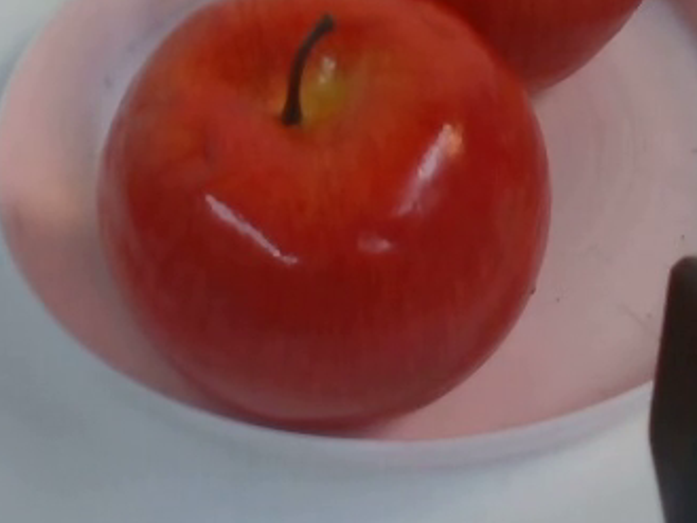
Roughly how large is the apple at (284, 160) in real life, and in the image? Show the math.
Actual size: about 8.1 cm
Opposite edges: (164, 40), (483, 359)
Size in the image = sqrt((483 - 164)^2 + (359 - 40)^2) = 451 px
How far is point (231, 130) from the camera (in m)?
0.216
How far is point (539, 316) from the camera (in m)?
0.261
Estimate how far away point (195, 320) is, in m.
0.216
